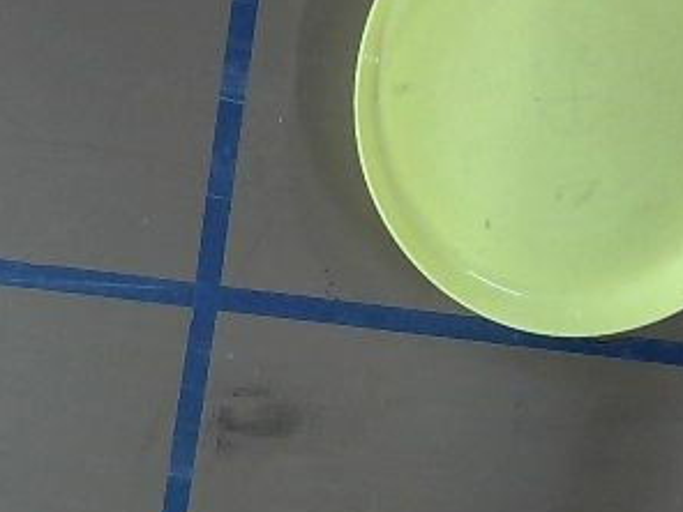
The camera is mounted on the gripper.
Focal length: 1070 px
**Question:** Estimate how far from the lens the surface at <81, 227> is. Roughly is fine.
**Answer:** I'd say 40 cm.

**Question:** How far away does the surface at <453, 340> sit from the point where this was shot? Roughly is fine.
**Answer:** The depth is 44 cm.

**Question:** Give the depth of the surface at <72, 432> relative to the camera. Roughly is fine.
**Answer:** Close to 41 cm.

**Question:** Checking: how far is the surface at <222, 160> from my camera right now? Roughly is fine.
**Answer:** Around 41 cm.

